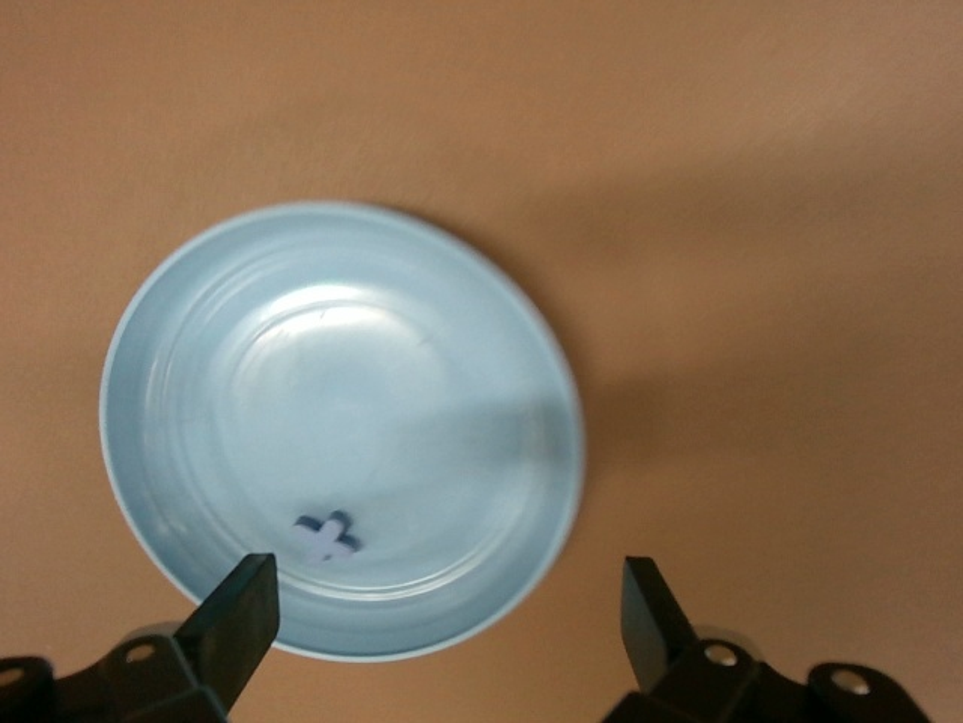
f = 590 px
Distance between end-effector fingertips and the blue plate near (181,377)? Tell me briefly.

roughly 0.162 m

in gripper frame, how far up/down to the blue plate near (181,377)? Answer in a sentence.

The gripper should go 0.050 m up.

